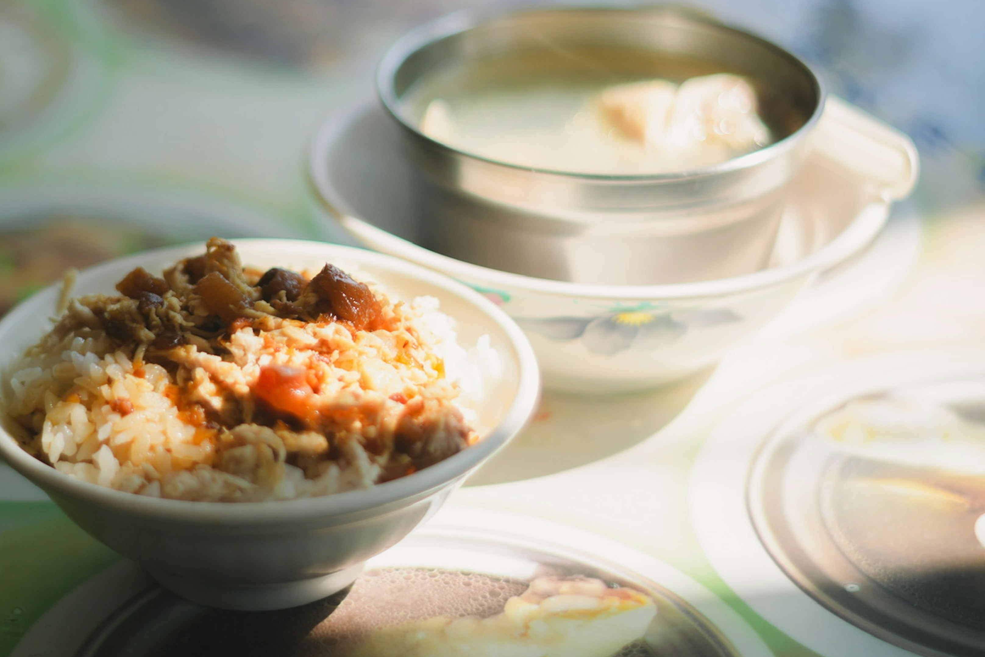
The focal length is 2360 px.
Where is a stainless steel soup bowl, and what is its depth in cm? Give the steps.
Location: (605, 202)
Edges: (405, 139), (801, 164)
Span in pixels = √((801 − 405)² + (164 − 139)²) = 397 px
True span ≈ 9.9 cm
Distance = focal length × true span ÷ span in pixels = 2360 × 9.9 ÷ 397 = 58.9 cm
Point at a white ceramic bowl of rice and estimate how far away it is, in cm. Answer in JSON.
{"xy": [280, 513], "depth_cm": 46.9}
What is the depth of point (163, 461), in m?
0.489
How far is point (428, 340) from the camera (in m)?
0.532
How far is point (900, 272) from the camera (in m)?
0.651
